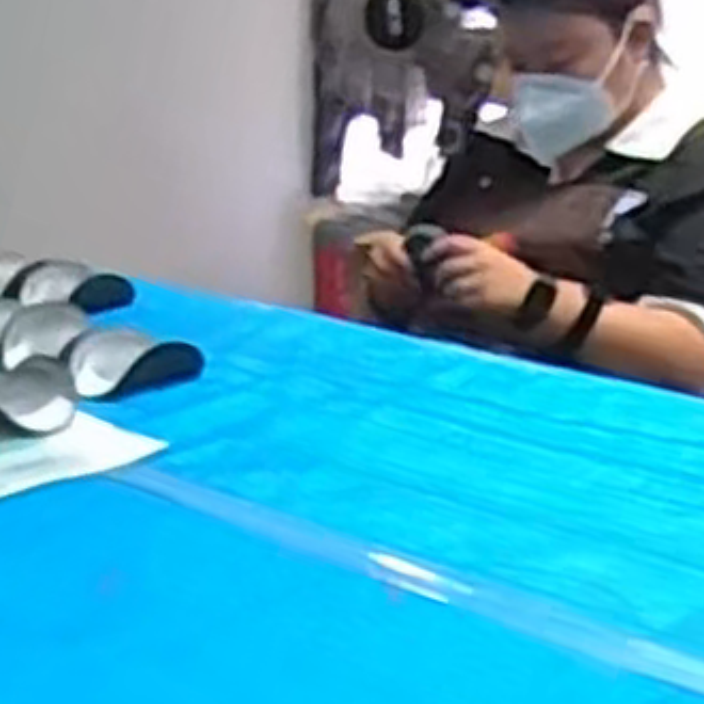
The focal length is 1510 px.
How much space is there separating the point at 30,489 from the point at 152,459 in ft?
0.375

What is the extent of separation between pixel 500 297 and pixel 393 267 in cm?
17.8

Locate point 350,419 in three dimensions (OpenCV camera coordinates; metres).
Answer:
(-0.001, 0.063, 1.413)

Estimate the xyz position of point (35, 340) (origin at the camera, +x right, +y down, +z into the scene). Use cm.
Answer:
(-33.7, -1.3, 160.4)

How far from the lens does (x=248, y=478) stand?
126.3 centimetres

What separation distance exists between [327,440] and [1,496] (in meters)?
0.295

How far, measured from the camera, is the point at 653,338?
172.0cm

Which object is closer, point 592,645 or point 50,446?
point 592,645

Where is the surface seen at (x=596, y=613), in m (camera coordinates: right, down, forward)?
(0.161, 0.172, 1.004)

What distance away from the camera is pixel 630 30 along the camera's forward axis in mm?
1892

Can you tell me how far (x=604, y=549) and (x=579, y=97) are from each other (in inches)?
36.26

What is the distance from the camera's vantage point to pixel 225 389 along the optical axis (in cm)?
149.1

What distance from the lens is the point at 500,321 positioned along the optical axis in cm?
175.8

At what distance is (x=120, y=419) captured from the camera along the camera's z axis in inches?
55.82

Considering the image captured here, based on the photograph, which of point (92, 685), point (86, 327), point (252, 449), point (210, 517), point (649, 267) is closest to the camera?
point (92, 685)

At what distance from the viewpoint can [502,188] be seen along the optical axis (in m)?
1.966

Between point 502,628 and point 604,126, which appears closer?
point 502,628

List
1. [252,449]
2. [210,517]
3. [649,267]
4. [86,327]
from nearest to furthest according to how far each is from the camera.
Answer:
[210,517], [252,449], [86,327], [649,267]

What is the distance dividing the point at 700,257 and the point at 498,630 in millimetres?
933

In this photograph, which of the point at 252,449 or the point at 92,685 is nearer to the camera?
the point at 92,685

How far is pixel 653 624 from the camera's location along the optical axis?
994 mm

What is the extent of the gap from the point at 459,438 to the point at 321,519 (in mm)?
226

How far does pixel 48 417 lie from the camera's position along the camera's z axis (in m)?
1.402
